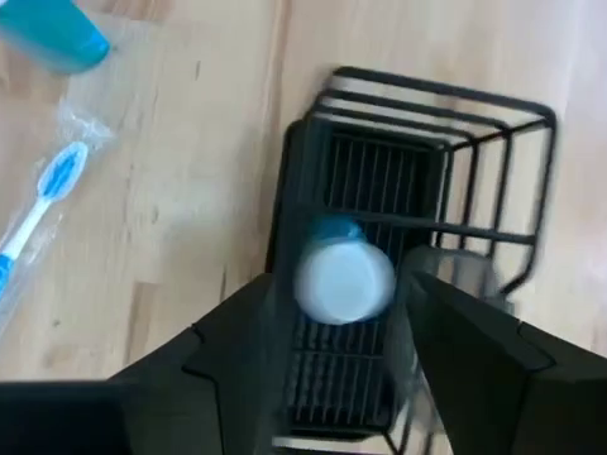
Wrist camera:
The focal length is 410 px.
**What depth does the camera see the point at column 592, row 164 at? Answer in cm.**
About 22.8 centimetres

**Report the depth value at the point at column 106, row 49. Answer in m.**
About 0.197 metres

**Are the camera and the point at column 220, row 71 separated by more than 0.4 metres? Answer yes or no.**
No

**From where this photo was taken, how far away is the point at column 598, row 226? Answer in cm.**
About 23.0 centimetres

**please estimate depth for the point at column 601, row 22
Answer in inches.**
About 8.8 inches

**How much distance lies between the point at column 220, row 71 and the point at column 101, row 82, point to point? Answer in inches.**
About 2.3 inches

